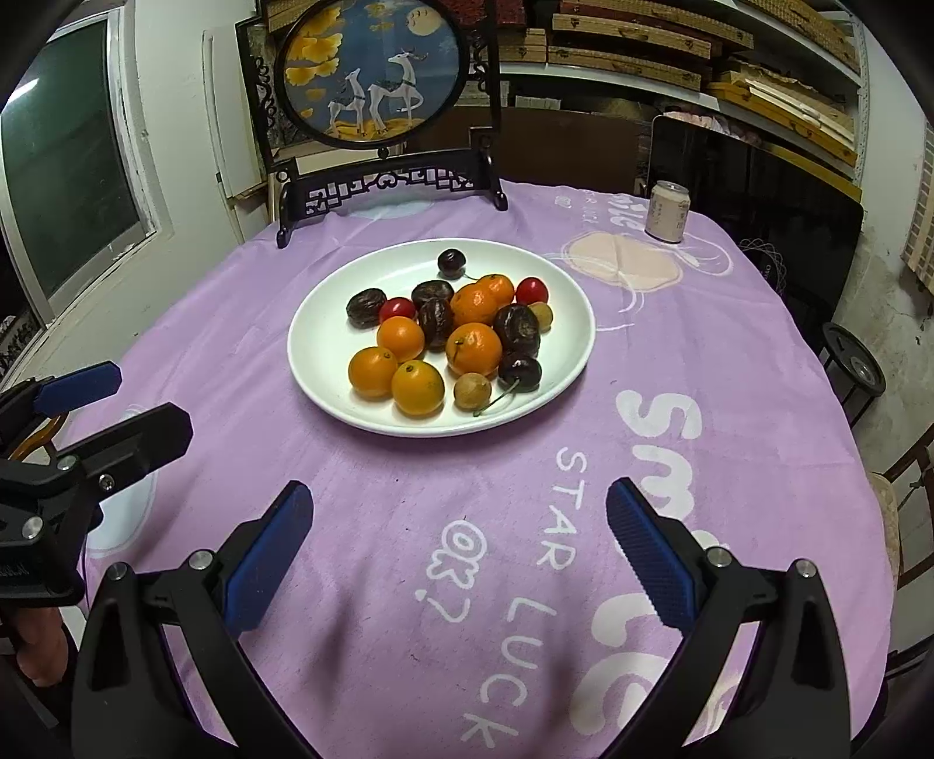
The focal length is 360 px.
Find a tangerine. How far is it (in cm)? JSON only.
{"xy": [397, 333], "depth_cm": 26.6}
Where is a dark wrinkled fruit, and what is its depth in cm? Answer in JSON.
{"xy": [365, 306], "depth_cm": 30.7}
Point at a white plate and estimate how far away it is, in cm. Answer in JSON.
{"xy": [322, 338], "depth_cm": 29.9}
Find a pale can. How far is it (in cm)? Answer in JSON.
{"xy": [669, 204], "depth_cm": 42.0}
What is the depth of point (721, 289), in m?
0.359
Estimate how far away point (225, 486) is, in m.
0.212
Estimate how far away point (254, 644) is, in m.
0.137
